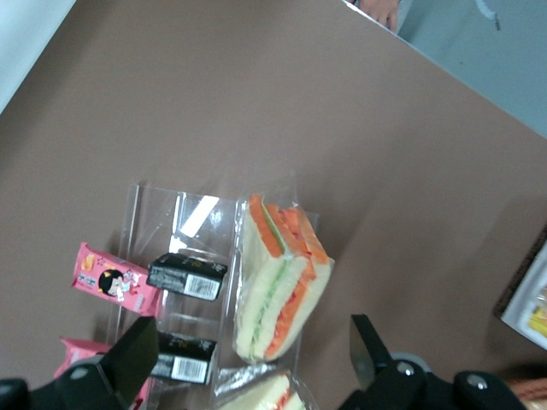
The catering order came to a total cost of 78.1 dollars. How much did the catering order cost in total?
The catering order cost 78.1 dollars.
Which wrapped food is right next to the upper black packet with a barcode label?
Sandwich
Of the wrapped orange-filled sandwich near (280, 285) and the spot at (31, 96), which is a longer way from the camera?
spot at (31, 96)
how far away is the spot at (116, 139) from the camera in this shot
I need it in inches.
18.5
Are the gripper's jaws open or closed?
They are open.
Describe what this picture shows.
A black gripper is above a brown surface with clear plastic packaging, wrapped sandwiches, and small pink and black packets.
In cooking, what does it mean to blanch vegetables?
It means boiling them briefly and then cooling them quickly in ice water.
